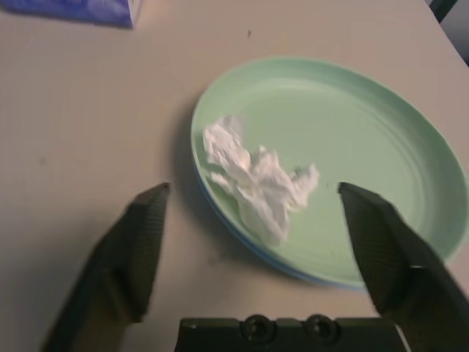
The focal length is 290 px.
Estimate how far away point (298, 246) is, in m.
0.19
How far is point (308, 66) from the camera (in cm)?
25.7
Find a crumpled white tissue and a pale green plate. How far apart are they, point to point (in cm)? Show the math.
Crumpled white tissue: pixel (256, 180), depth: about 19.0 cm
Pale green plate: pixel (380, 154), depth: about 23.9 cm
Offset across the image: about 11.0 cm
Depth offset = 23.9 - 19.0 = 4.9 cm
Distance = sqrt(offset across the image^2 + depth offset^2) = sqrt(11.0^2 + 4.9^2) = 12.0 cm
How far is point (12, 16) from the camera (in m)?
0.28
